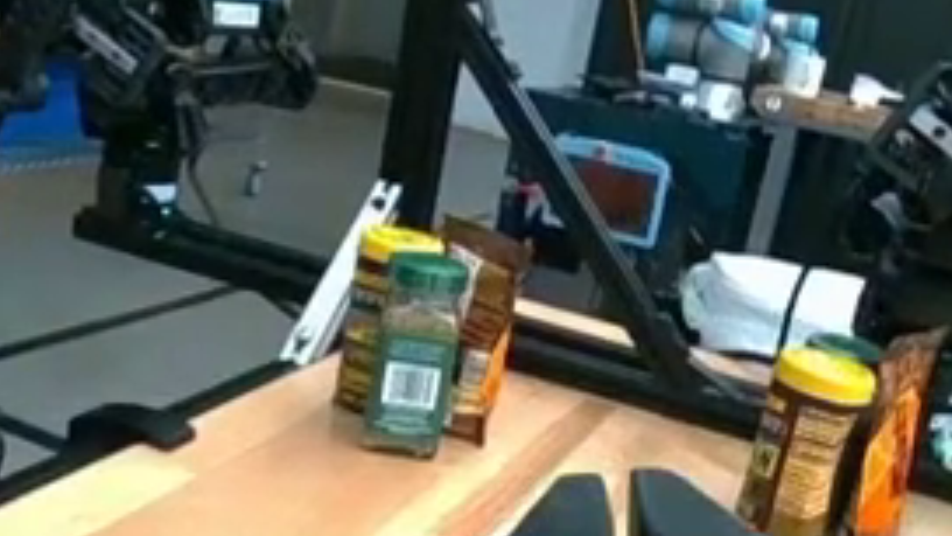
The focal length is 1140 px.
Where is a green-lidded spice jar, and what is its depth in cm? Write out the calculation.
Location: (418, 327)
Edge pixels: (401, 450), (434, 253)
Size in pixels = √((434 − 401)² + (450 − 253)²) = 200 px
Physical size ≈ 10.9 cm
Distance from the camera = focal length × physical size / size in pixels = 1140 × 10.9 / 200 = 62.1 cm
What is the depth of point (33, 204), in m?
4.314
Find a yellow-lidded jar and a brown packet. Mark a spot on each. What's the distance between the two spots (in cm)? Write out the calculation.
Yellow-lidded jar: at (824, 380), depth ≈ 54.5 cm
Brown packet: at (498, 257), depth ≈ 63.9 cm
Offset in the image plane ≈ 16.9 cm
Depth offset = 63.9 − 54.5 = 9.4 cm
Distance = √(offset in the image plane² + depth offset²) = √(16.9² + 9.4²) = 19.3 cm
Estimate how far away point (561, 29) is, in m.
4.962
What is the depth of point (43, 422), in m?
2.563
